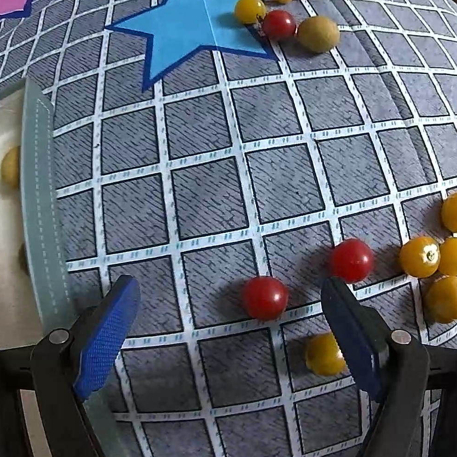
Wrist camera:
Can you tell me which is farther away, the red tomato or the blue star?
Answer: Of the red tomato and the blue star, the one farther from the camera is the blue star.
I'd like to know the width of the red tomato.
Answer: A grasp on the red tomato requires a jaw opening of about 2.0 cm.
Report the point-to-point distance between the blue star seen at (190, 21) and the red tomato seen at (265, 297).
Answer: Between the blue star and the red tomato, the distance is 18.7 cm.
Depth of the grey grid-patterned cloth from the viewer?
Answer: The distance from the camera to the grey grid-patterned cloth is 14.9 cm.
